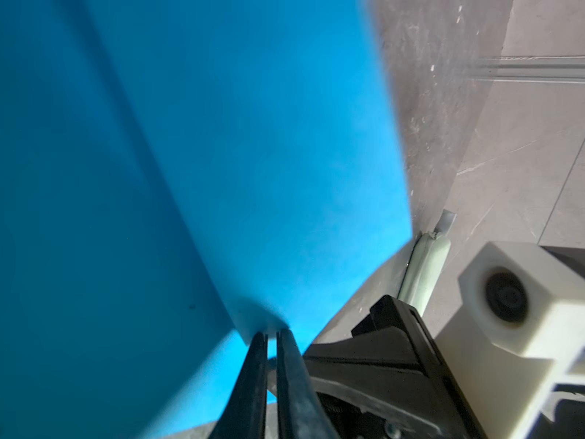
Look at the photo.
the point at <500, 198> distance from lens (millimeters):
604
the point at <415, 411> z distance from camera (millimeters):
114
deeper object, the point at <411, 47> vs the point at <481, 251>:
point at <411, 47>
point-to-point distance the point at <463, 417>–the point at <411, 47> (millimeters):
184
